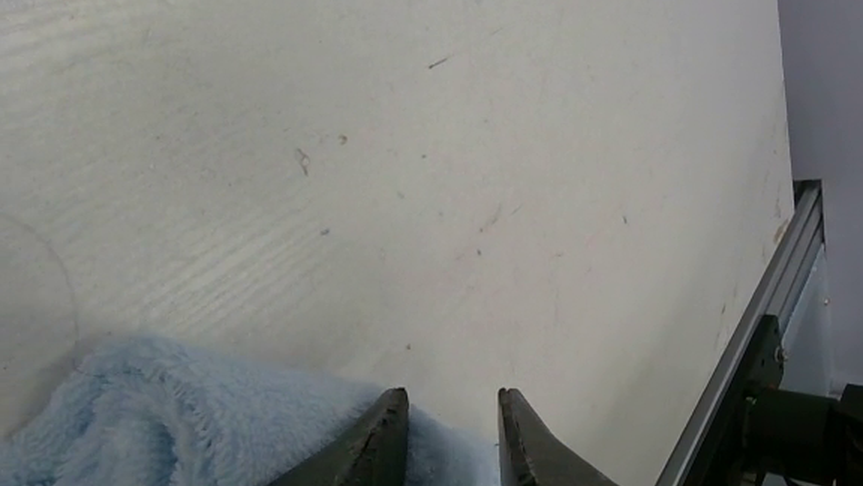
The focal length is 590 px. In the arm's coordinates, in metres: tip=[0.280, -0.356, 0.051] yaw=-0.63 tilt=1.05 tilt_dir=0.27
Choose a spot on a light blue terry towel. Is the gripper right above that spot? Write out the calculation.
Light blue terry towel: pixel (162, 431)
Where the gripper would land: (355, 372)
Gap right in the picture: about -0.063 m
Gap up in the picture: about 0.002 m
Picture right, in the arm's axes = (cos(yaw), sin(yaw)) = (cos(-0.63), sin(-0.63)) = (0.808, -0.589)
Picture up, in the arm's axes = (-sin(yaw), cos(yaw)) = (0.589, 0.808)
Move = gap right * picture right + gap up * picture up = -0.063 * (0.808, -0.589) + 0.002 * (0.589, 0.808) = (-0.050, 0.039) m
New position = tip + move = (0.280, -0.356) + (-0.050, 0.039) = (0.230, -0.317) m
Length of the move = sqrt((-0.050)^2 + 0.039^2) = 0.063 m
Lined up (within 0.02 m)? 0.063 >= 0.02, so no
